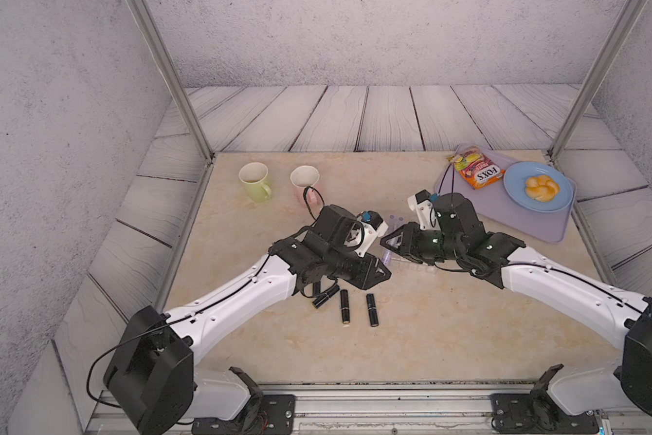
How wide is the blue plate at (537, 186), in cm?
19.7
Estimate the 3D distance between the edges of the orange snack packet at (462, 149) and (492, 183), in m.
0.145
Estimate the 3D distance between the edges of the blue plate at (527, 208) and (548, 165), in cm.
18.8
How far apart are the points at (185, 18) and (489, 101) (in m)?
0.870
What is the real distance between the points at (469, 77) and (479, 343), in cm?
70.3
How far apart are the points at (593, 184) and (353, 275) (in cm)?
85.1
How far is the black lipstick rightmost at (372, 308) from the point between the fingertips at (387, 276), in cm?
14.7
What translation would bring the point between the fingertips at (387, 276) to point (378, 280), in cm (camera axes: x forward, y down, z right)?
-3.8, -0.1, -2.1
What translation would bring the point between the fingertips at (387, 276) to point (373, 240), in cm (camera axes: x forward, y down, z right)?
-5.4, -8.5, -3.1
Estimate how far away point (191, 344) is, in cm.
42.8
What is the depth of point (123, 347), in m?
0.433
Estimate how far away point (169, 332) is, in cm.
43.6
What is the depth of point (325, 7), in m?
0.910
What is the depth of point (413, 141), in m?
1.238
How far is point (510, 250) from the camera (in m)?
0.589
